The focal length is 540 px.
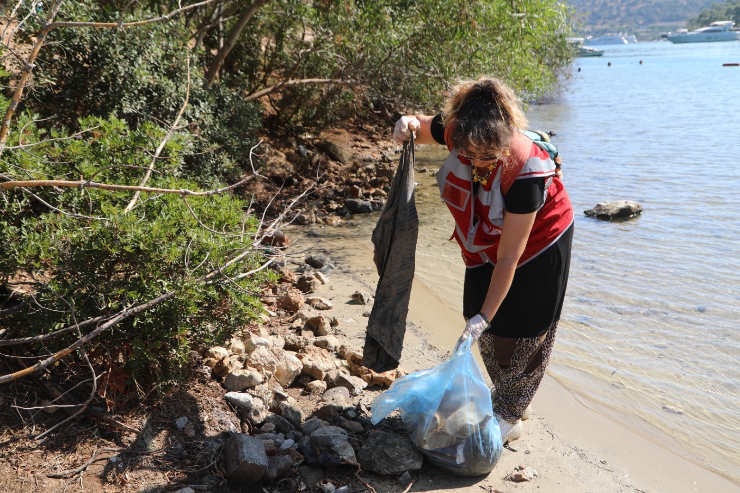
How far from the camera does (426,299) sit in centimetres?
534

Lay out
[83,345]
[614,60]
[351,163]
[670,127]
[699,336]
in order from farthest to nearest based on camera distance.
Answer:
[614,60] > [670,127] > [351,163] > [699,336] > [83,345]

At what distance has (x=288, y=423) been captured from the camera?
10.1 feet

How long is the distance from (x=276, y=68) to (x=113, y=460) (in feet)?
27.1

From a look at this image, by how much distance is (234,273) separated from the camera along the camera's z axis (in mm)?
3064

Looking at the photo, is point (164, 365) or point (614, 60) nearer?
point (164, 365)

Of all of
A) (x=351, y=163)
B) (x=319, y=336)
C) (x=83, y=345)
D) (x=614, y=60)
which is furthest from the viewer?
(x=614, y=60)

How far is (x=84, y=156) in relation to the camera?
3.52m

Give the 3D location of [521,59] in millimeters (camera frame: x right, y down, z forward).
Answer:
(2336, -2879, 8367)

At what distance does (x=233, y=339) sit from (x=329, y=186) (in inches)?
224

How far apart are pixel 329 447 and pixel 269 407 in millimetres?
546

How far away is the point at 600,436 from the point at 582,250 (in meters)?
4.00

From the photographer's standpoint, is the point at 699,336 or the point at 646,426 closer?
the point at 646,426

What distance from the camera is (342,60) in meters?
8.86

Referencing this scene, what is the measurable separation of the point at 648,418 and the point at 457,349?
2024mm

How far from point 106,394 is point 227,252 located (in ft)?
3.11

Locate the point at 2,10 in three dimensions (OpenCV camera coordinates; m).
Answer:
(-2.55, -1.63, 3.76)

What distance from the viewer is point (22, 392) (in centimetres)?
274

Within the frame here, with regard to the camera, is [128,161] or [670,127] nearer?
[128,161]

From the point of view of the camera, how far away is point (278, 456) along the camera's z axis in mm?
2699

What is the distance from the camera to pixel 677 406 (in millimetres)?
3992

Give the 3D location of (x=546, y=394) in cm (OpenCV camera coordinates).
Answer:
(128, 108, 395)

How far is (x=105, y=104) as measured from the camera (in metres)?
5.46
